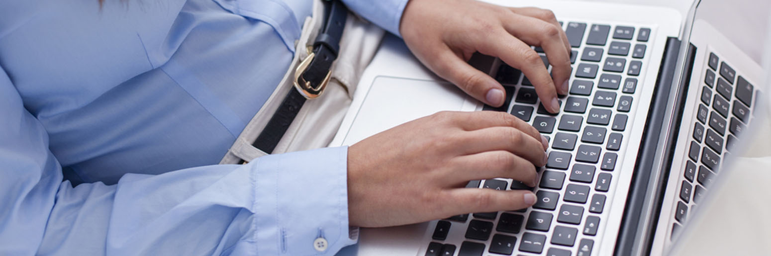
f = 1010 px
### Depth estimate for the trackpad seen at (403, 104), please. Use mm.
659 mm.

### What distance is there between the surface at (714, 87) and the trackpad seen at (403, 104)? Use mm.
194 mm.

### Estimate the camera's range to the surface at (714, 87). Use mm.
617 mm.

